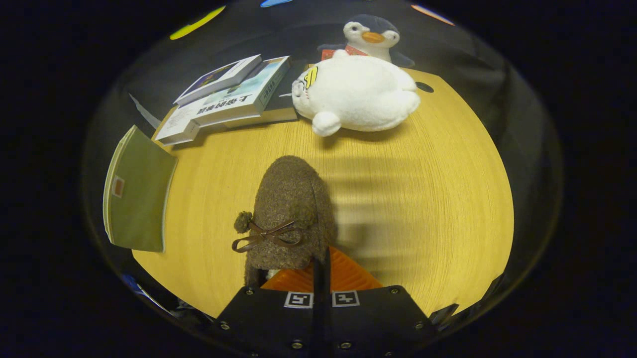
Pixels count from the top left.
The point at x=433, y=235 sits 0.18 m from the camera.
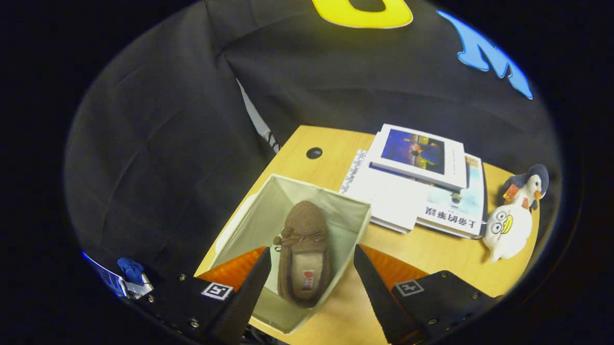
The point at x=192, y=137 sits 0.66 m from the camera.
